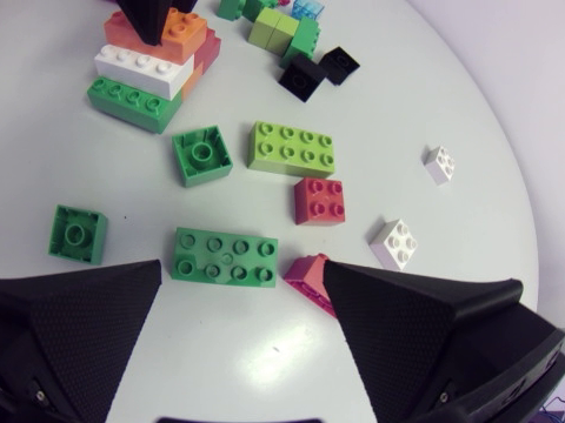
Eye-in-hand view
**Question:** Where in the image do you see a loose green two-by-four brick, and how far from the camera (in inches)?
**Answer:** <226, 255>, 6.1 in

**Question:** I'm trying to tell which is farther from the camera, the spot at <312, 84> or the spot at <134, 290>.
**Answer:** spot at <312, 84>

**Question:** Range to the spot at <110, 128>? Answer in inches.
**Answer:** 6.3

